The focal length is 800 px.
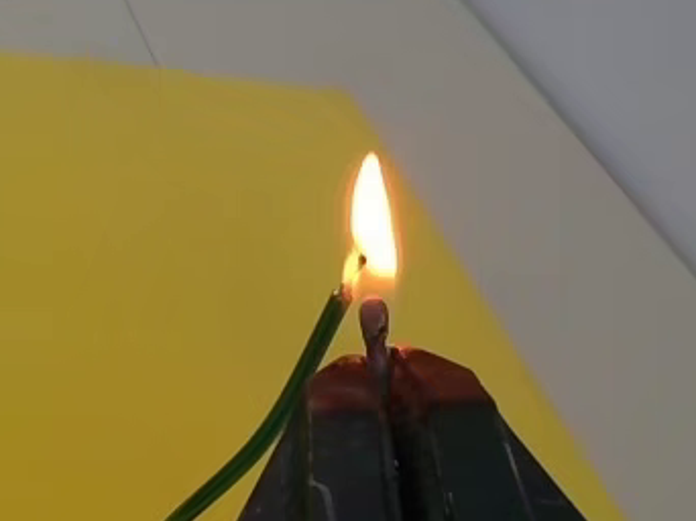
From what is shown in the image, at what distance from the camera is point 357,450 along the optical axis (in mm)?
71

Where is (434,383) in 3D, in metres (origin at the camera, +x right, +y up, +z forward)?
(0.009, -0.013, 0.082)

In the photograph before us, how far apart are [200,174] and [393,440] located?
30.9 cm

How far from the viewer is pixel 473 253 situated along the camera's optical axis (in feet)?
1.528

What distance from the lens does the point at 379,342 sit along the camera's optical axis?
0.320ft

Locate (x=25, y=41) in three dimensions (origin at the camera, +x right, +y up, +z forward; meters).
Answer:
(-0.167, 0.113, 0.407)

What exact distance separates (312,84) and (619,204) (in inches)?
10.38

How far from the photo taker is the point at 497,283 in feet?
1.499

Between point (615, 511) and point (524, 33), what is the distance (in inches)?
19.28

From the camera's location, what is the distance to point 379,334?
100mm

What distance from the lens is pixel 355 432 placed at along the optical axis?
74mm

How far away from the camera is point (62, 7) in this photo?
446 mm

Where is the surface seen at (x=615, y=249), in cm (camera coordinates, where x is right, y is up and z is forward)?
(18.8, 0.7, 56.3)

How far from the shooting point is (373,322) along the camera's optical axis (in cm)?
10.3

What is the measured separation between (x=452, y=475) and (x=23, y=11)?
16.88 inches

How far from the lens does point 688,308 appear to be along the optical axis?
553 mm
